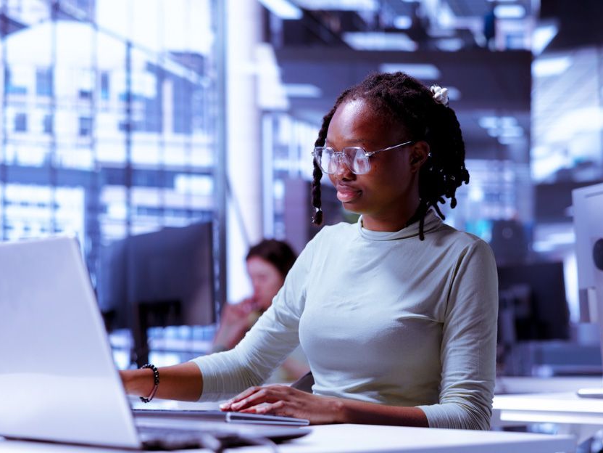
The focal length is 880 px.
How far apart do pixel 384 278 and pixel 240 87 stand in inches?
192

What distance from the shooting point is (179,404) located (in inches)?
70.8

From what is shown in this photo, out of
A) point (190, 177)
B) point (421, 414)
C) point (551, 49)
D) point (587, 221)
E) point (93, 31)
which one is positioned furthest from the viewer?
point (551, 49)

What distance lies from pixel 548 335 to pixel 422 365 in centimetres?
258

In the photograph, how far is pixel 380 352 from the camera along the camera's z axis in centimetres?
153

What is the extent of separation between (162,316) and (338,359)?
76.8 inches

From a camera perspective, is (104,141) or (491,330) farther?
(104,141)

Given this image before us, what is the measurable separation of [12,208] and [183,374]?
289 cm

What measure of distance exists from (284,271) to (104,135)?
156 centimetres

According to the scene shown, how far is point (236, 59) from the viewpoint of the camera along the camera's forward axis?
251 inches

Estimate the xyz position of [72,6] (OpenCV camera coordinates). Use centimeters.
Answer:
(-119, -114, 457)

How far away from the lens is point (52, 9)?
4.41m

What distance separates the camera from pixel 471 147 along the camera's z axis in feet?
22.7

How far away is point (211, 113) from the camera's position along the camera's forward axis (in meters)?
5.99

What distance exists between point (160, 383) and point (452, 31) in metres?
5.75

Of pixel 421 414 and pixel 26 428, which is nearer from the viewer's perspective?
pixel 26 428

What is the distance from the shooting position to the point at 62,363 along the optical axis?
0.92 m

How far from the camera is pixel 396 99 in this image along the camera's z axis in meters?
1.66

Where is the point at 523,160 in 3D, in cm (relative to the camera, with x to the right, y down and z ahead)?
(177, -53, 701)

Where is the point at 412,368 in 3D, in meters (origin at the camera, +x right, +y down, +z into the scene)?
(0.19, 0.24, 1.52)

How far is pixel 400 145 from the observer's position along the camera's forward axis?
1633 mm

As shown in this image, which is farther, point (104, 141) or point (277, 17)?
point (277, 17)

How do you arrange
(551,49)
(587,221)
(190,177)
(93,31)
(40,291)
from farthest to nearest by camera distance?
(551,49) → (190,177) → (93,31) → (587,221) → (40,291)
